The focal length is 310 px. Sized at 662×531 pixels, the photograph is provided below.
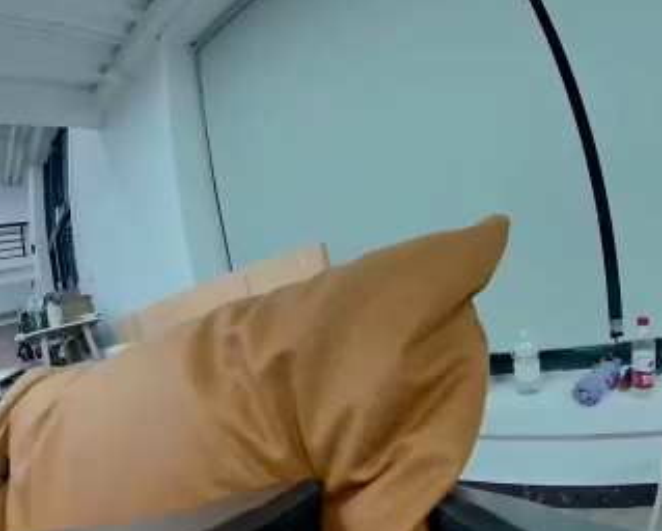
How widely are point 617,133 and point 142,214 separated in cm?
242.3

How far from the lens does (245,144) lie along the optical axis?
165.5cm

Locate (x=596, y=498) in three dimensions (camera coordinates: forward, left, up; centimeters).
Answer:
(57.8, -80.4, -67.3)

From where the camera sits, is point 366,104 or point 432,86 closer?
point 432,86

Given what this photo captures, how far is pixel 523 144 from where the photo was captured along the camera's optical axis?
922 millimetres

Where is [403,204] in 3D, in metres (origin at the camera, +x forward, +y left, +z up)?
(1.183, -0.272, 0.238)

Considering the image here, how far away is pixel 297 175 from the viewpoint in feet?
4.81

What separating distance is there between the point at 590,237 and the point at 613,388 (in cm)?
47.7

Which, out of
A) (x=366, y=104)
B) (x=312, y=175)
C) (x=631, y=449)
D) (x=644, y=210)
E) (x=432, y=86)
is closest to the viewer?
(x=631, y=449)

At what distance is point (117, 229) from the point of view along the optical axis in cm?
225.3

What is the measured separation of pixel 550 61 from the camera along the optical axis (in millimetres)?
844

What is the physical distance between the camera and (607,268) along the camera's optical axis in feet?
2.57

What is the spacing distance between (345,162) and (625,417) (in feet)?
4.34

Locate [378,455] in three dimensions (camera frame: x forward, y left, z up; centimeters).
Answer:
(8.7, -1.5, -6.1)

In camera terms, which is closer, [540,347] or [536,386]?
[536,386]

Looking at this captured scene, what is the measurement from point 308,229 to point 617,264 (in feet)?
3.98

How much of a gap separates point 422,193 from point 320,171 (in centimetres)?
48.0

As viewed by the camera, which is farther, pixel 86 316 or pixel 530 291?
pixel 86 316

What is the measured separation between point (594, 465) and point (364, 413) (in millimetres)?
1042

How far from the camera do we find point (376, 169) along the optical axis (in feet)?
4.06

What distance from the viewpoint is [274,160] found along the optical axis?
154.2cm

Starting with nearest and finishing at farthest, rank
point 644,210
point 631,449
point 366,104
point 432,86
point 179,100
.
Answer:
point 631,449, point 644,210, point 432,86, point 366,104, point 179,100

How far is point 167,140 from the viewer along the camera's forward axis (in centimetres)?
171.5
